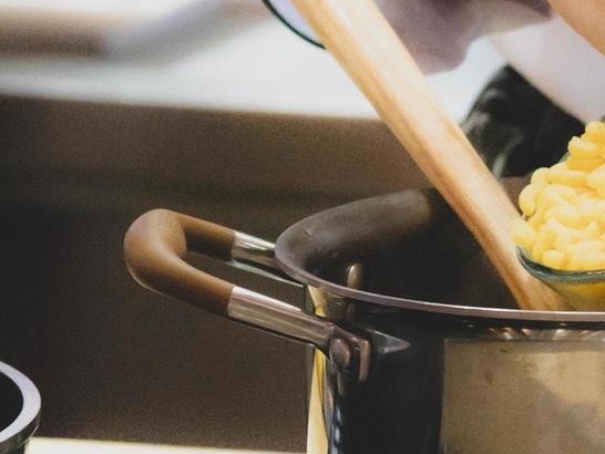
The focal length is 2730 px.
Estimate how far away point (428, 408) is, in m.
0.91
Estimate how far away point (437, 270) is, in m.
1.10
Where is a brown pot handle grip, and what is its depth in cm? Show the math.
Pixel: (219, 296)
Edge pixels: (132, 227), (367, 360)
Span in pixels = sqrt((367 - 132)^2 + (360 - 227)^2) = 270 px
Physical span ≈ 9.1 cm
Depth = focal length * physical span / span in pixels = 2730 * 9.1 / 270 = 92.0 cm
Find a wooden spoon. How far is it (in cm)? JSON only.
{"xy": [395, 85], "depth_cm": 103.8}
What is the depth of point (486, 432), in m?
0.90
